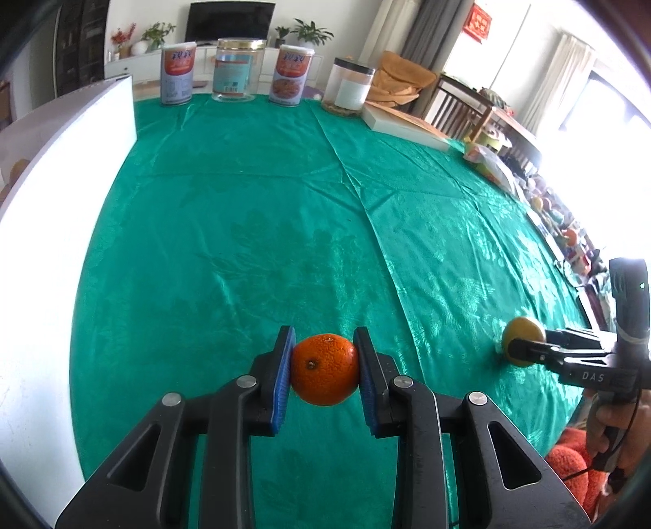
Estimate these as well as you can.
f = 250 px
Seen from the camera, which is farther off, the point at <495, 226> or the point at <221, 391>? Use a full sentence. -> Of the pair the point at <495, 226> and the point at <221, 391>, the one farther out is the point at <495, 226>.
Find which of the point at <267, 313> and the point at <485, 231> lies farther from the camera. Use a full sentence. -> For the point at <267, 313> versus the point at <485, 231>, the deeper object is the point at <485, 231>.
How far from the camera would you say the point at <125, 241> is? Use a full sentence. -> The distance between the lens and the point at <125, 241> is 16.1 centimeters.
Please report the distance between the lens and the point at <415, 354>. Use a full sentence. -> Along the camera's viewing axis, the point at <415, 354> is 17.3 centimeters out.
Please tell me the depth of the point at <292, 138> as seen from the camera. Use a full sentence. -> The z-distance from the camera to the point at <292, 138> is 31.3 centimeters.
In three-dimensional space, how far apart are the point at <125, 241> and the point at <267, 313>? Use a full sentence. -> The actual distance between the point at <125, 241> and the point at <267, 313> is close to 13.6 centimeters.
